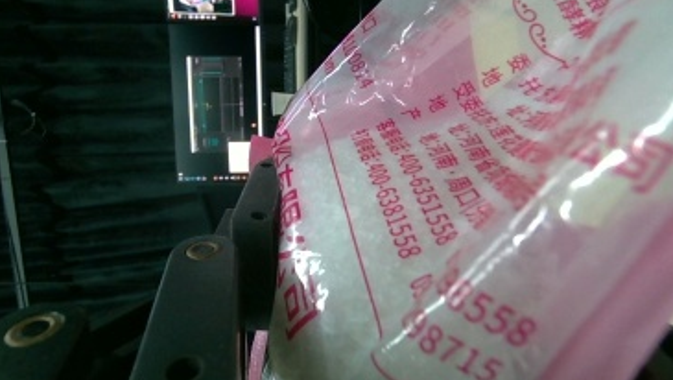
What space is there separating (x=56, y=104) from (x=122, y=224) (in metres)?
0.74

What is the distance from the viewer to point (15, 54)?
2.07 metres

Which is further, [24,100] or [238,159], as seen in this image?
[24,100]

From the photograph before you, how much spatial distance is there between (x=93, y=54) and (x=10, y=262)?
1.27 m

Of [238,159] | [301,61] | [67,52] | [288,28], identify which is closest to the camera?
[301,61]

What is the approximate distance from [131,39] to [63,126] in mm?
607

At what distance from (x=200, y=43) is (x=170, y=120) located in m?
0.56

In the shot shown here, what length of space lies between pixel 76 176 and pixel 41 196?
0.23m

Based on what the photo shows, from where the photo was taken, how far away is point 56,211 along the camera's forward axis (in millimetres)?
2195

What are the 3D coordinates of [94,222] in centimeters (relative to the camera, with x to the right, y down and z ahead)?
(-136.6, 18.2, 222.1)

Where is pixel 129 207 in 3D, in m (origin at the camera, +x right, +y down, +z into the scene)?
(-1.166, 0.098, 2.226)

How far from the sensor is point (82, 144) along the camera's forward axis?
2.16 m

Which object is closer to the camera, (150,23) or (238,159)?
(238,159)

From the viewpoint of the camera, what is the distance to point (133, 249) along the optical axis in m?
2.25

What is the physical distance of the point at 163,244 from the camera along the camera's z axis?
225.9cm

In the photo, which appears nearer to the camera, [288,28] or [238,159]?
[288,28]

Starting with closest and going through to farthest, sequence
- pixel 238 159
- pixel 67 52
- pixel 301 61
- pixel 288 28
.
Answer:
pixel 301 61
pixel 288 28
pixel 238 159
pixel 67 52

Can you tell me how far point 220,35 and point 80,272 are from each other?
1564mm

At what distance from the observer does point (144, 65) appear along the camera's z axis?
7.010 ft

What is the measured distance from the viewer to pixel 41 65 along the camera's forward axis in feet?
6.87

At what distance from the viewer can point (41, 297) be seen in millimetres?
2247

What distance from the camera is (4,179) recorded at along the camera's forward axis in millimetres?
2138

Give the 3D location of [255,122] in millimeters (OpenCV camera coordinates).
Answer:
(-380, -315, 1862)
